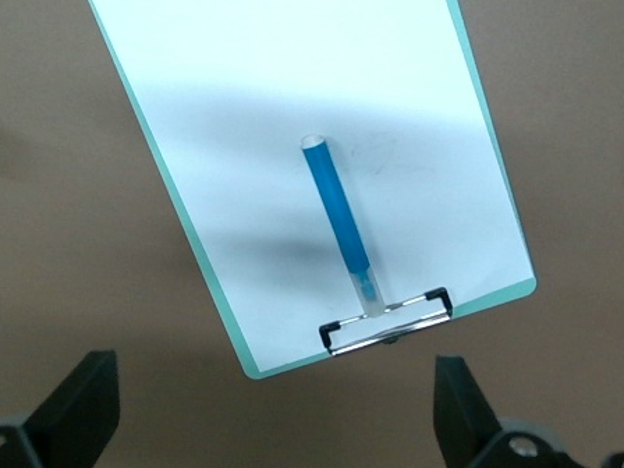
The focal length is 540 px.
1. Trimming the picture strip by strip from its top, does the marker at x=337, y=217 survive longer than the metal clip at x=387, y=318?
no
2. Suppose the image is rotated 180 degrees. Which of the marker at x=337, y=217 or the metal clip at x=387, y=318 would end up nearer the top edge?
the metal clip
